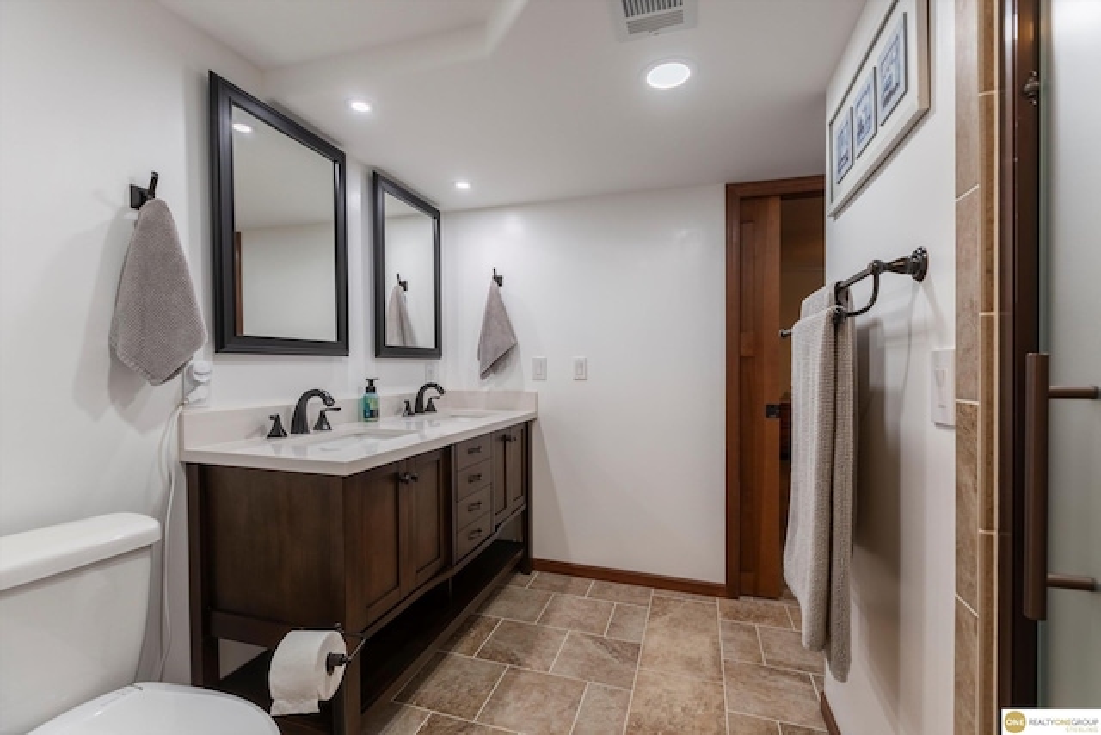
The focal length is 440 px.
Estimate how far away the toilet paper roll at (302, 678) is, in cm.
106.8
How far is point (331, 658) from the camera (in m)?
1.114
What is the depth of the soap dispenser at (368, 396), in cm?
209.7
